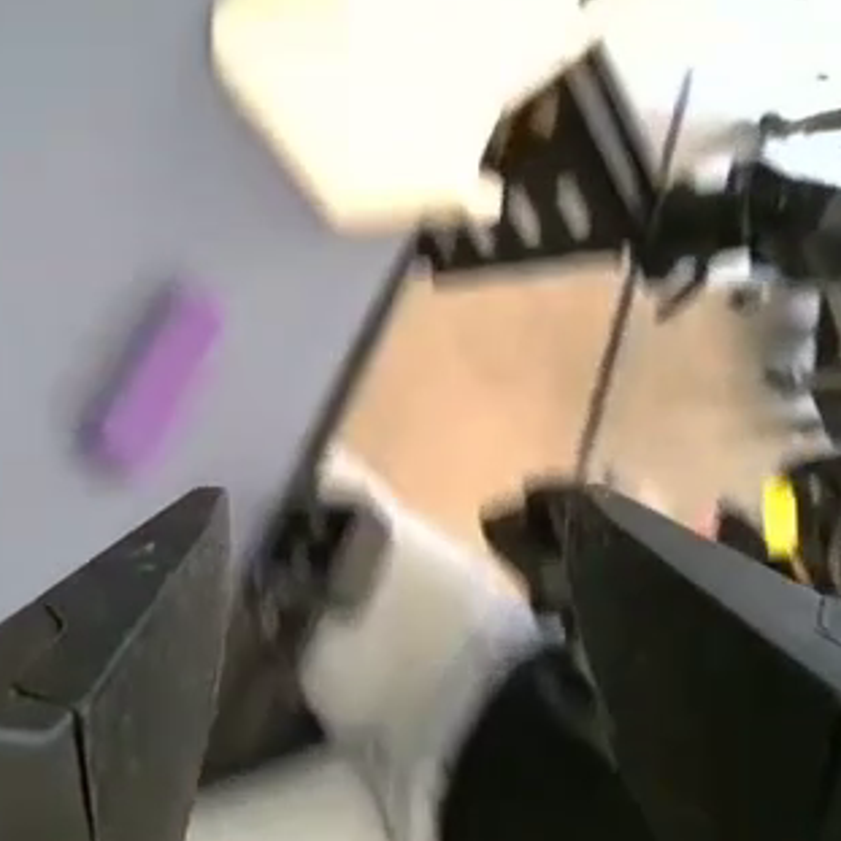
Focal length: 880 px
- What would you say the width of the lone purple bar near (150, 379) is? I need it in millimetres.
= 25
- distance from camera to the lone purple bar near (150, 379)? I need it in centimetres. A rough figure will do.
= 33
